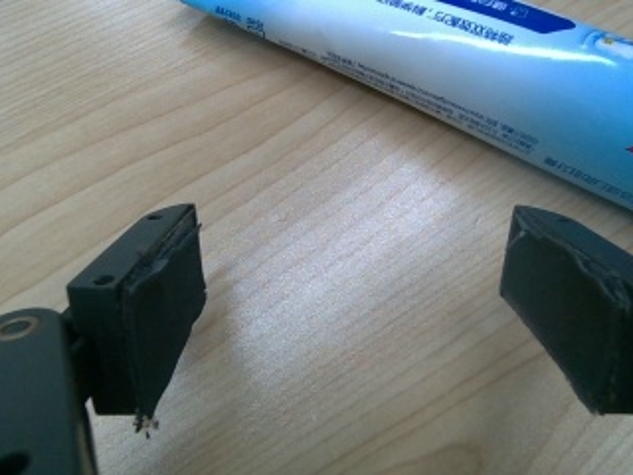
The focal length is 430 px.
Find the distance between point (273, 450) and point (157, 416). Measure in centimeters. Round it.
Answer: 3 cm
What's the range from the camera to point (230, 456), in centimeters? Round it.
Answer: 10 cm
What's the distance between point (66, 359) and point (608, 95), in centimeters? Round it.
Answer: 13 cm
